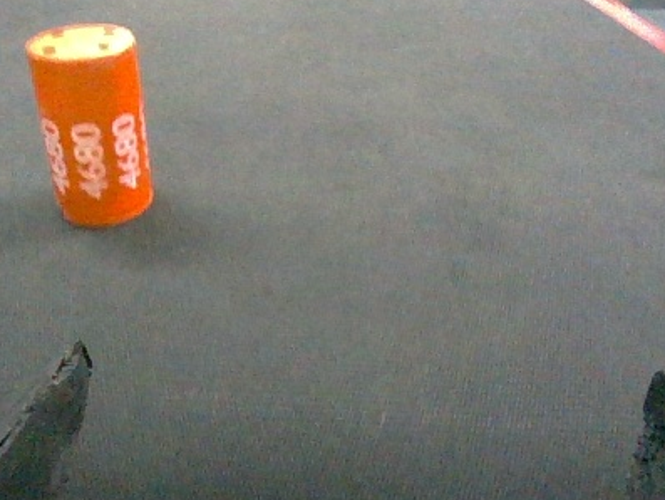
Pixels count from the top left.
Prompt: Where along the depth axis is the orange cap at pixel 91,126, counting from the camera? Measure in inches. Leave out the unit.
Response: 11.1

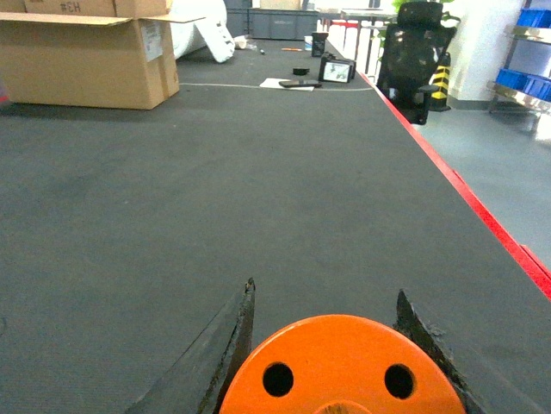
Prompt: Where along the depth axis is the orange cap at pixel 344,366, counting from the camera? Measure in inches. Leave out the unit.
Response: 2.6

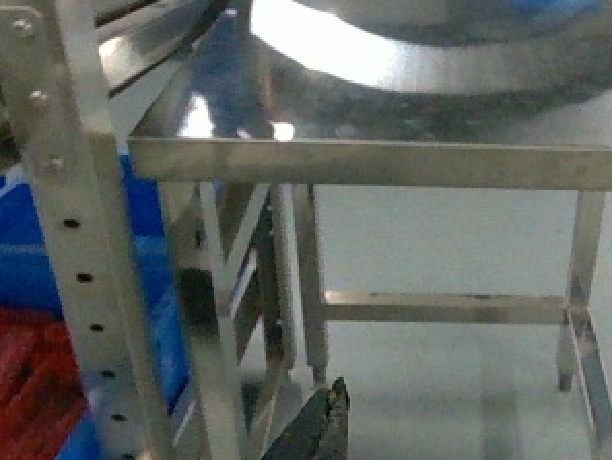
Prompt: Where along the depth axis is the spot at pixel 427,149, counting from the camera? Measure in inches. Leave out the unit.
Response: 25.5

